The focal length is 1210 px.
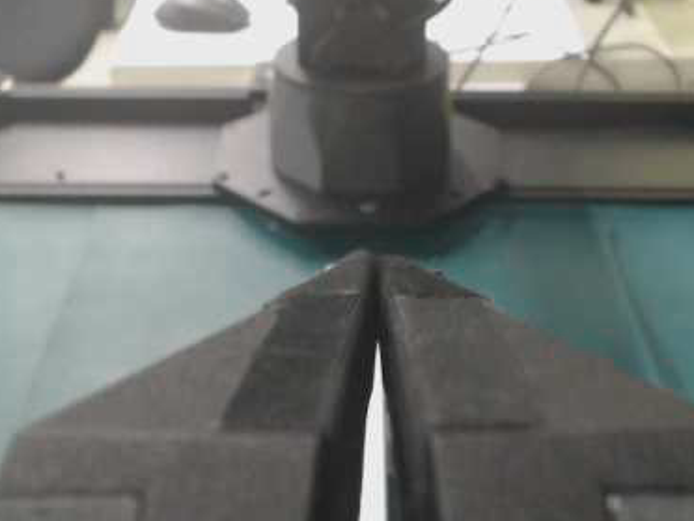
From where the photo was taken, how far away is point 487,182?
2.066ft

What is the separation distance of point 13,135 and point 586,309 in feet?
1.203

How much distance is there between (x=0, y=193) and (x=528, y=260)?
0.908ft

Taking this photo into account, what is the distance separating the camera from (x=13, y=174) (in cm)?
67.7

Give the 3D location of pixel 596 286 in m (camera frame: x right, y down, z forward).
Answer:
(0.115, 0.012, 0.559)

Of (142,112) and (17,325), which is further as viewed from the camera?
(142,112)

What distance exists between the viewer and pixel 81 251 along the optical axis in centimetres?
59.6

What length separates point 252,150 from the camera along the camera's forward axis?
0.659 meters

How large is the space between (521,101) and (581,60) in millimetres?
356

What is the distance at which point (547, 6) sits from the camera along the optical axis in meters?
1.179

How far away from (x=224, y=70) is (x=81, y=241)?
436mm

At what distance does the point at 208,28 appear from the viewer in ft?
3.584

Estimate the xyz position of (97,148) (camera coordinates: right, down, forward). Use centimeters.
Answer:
(-14.5, -6.5, 70.7)

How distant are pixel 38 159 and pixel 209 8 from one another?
1.440 ft

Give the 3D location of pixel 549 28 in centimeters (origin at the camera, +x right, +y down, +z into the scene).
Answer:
(18.9, -21.7, 112.7)

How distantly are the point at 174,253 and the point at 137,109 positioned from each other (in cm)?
17.9

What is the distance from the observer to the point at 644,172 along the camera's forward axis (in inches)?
26.44

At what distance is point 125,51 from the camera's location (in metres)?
1.039

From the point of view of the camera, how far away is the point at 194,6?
1096mm
